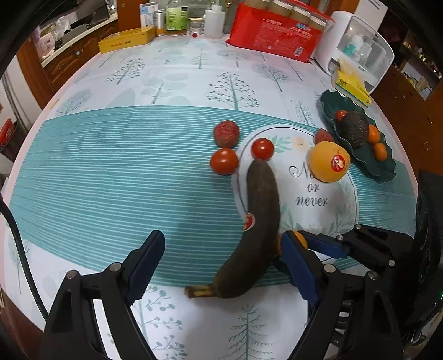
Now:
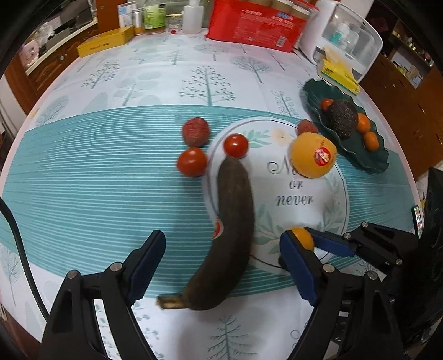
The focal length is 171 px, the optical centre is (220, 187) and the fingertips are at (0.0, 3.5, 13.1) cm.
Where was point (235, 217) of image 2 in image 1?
[265, 212]
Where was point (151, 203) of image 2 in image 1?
[184, 197]
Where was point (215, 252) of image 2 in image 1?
[246, 244]
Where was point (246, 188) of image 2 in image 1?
[273, 187]
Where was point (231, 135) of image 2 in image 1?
[258, 139]
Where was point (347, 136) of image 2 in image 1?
[359, 146]
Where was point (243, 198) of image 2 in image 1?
[272, 196]
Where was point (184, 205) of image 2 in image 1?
[215, 200]
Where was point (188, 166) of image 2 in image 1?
[221, 165]
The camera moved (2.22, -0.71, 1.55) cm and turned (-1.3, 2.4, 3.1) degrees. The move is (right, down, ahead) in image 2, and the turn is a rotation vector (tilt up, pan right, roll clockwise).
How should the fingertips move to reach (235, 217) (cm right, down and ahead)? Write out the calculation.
Match in image 1: (265, 212)
Lens distortion: too large to triangulate
Estimated depth: about 12.6 cm
Right of the camera = (x - centre x) * depth / focal length = (235 - 220) * 12.6 / 171 = 1.1 cm
Down from the camera = (y - centre y) * depth / focal length = (217 - 187) * 12.6 / 171 = 2.2 cm
From the fingertips = (right, down, depth) - fingertips = (1.1, 2.2, 12.6) - (0.0, 3.5, 13.1) = (1.1, -1.3, -0.5) cm
Between the fingers? maybe
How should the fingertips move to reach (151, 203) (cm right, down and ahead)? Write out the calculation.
Match in image 1: (184, 197)
Lens distortion: too large to triangulate
Estimated depth: about 15.1 cm
Right of the camera: about -6.5 cm
Down from the camera: about 1.5 cm
From the fingertips = (right, down, depth) - fingertips = (-6.5, 1.5, 15.1) - (0.0, 3.5, 13.1) = (-6.5, -2.0, 2.0) cm
Between the fingers? no
